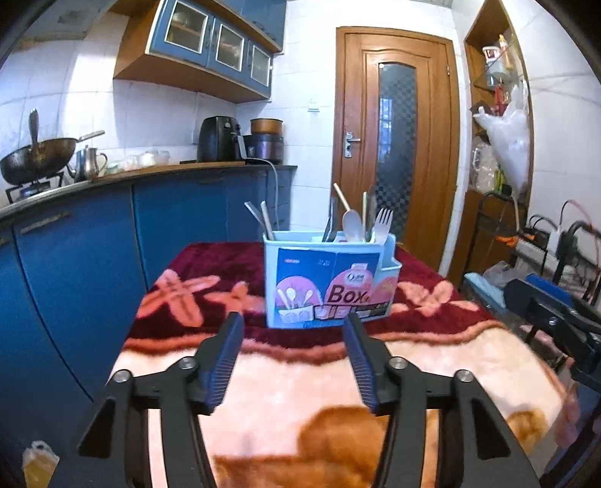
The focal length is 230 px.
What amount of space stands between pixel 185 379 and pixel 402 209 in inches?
64.32

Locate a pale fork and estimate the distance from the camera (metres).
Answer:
(383,223), 0.347 metres

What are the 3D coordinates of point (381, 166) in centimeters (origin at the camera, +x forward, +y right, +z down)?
(145.0, 54.5, -52.3)

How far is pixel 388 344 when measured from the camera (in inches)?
10.32

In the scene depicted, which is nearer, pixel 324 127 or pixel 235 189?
pixel 235 189

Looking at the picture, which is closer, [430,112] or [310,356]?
[310,356]

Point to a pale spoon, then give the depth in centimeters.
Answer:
(352, 224), 33.3 centimeters

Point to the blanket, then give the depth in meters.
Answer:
(300,384), 0.207 meters

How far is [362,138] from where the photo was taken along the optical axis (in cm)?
142.7

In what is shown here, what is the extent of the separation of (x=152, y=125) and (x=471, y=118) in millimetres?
1903

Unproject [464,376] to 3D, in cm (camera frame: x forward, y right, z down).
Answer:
(6.0, 6.1, 4.7)

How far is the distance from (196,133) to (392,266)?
1.48m

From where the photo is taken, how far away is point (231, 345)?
0.09 metres

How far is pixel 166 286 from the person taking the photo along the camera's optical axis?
1.167 ft

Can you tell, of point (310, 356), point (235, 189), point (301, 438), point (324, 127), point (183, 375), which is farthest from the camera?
point (324, 127)

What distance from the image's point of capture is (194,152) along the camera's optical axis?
1332mm

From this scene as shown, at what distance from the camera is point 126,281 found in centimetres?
55.5

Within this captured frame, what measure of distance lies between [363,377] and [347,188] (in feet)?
5.18

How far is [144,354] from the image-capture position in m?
0.21

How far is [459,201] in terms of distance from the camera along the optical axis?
130.5 cm
